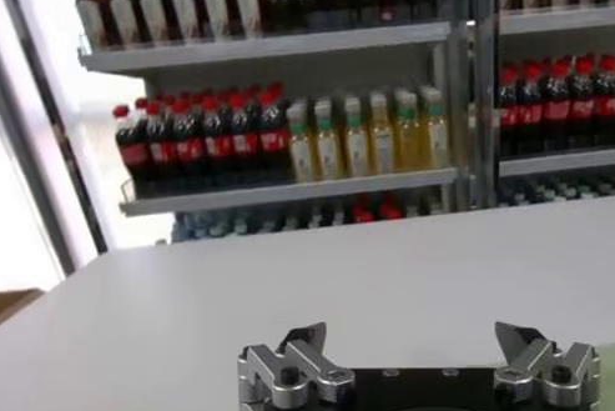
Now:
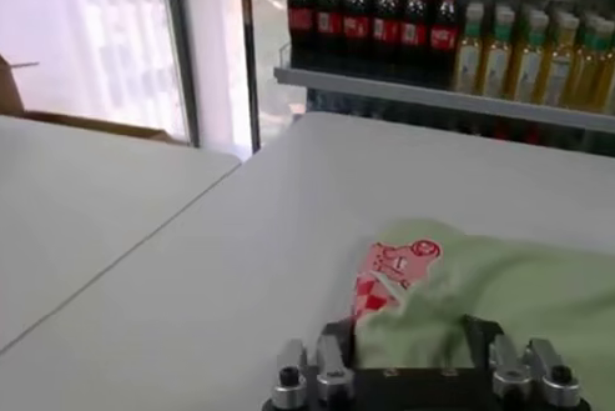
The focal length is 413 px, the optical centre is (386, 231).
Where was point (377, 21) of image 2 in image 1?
[207, 140]
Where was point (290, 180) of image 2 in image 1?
[45, 335]
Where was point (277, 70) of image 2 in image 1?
[123, 205]
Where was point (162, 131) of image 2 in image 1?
[34, 290]
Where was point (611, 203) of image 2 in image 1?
[373, 265]
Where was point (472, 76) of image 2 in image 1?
[310, 166]
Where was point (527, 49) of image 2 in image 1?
[350, 131]
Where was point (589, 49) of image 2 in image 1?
[404, 119]
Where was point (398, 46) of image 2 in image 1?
[234, 157]
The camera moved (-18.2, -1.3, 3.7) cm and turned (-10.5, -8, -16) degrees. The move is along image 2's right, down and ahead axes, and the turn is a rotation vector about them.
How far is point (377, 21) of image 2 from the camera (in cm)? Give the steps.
Match in image 1: (207, 140)
Lens distortion: small
With the camera's turn undone = (207, 140) rotated by (10.5, 8, 16) degrees = (304, 23)
Disparity in x = 304 − 377 = -73 px
Pixels from centre = 304 − 386 = -82 px
Depth = (focal length × move right − pixels from centre × move ahead) ÷ disparity = (413 × (-18.2) − (-82) × 3.7) ÷ (-73) = (-7516.6 − (-303.4)) ÷ (-73) = -7213.2 ÷ (-73) = 98.8 cm
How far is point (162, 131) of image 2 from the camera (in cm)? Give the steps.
Match in image 1: (34, 290)
Lens distortion: small
With the camera's turn undone = (34, 290) rotated by (10.5, 8, 16) degrees = (128, 130)
Disparity in x = 128 − 162 = -34 px
Pixels from centre = 128 − 386 = -258 px
Depth = (focal length × move right − pixels from centre × move ahead) ÷ disparity = (413 × (-18.2) − (-258) × 3.7) ÷ (-34) = (-7516.6 − (-954.6)) ÷ (-34) = -6562 ÷ (-34) = 193.0 cm
